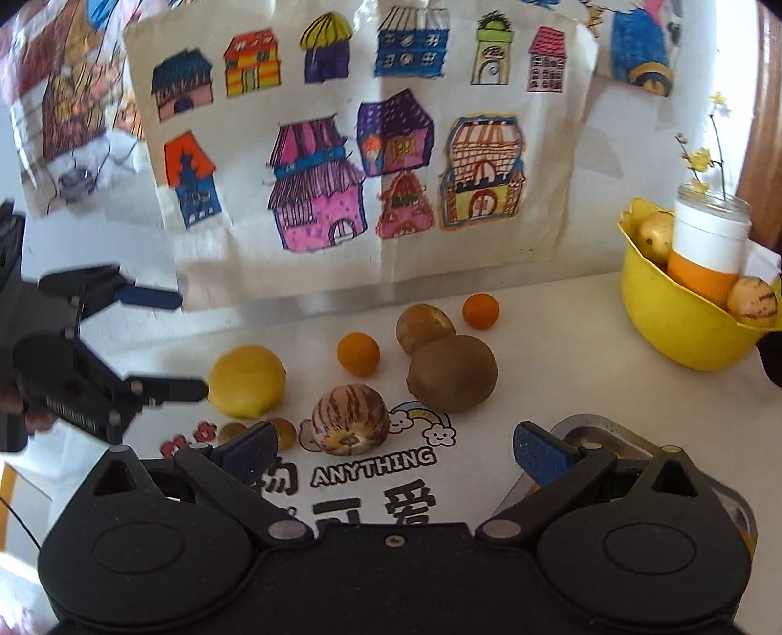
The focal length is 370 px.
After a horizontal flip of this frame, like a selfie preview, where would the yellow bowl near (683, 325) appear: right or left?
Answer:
left
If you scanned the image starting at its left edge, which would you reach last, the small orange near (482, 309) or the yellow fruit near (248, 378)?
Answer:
the small orange
